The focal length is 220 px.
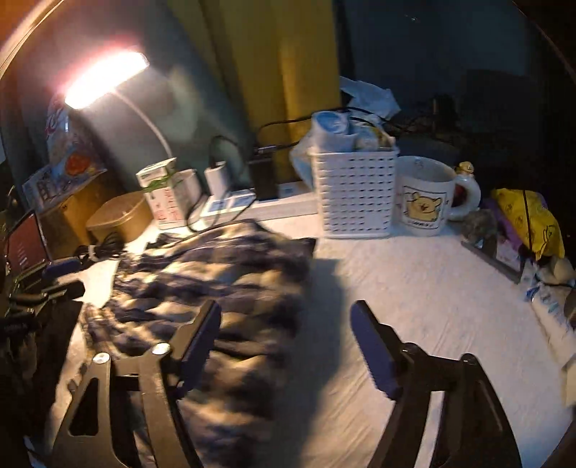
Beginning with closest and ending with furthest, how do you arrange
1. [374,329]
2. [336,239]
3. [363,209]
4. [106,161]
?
[374,329]
[363,209]
[336,239]
[106,161]

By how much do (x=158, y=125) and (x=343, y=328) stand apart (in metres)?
0.388

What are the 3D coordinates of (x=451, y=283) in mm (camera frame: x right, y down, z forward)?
(176, 40, 185)

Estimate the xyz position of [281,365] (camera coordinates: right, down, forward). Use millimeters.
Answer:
(-3, 84, 139)

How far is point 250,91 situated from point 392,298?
0.310 m

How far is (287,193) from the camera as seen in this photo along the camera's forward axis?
1.082ft

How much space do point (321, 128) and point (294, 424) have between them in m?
0.252

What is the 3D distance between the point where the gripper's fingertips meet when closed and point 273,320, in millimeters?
27

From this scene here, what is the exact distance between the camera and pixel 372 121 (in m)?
0.221

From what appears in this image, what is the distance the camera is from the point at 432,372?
56mm

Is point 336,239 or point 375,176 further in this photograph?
point 336,239

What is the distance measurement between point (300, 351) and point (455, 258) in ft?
0.674

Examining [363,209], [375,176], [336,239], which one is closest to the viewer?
[375,176]

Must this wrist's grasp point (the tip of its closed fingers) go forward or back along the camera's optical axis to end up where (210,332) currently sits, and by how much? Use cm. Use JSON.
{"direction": "back", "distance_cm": 3.9}

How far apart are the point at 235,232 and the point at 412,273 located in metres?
0.186

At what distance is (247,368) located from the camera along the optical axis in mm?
121

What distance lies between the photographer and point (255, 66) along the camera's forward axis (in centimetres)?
21.8

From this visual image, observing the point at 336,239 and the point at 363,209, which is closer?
the point at 363,209

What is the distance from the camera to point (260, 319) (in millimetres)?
146

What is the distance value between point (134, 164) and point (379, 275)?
475 mm

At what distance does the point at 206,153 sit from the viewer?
0.319 m

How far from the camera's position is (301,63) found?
0.646ft

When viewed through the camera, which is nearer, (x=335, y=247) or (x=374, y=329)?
(x=374, y=329)

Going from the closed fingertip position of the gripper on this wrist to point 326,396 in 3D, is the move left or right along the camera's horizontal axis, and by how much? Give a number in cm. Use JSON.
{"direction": "right", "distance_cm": 3.0}

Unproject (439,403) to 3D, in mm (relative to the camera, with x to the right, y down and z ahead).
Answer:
(119, 122, 106)

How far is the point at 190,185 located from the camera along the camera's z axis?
359 millimetres

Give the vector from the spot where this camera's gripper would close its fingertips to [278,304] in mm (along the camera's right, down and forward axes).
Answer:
(-6, 5, 25)
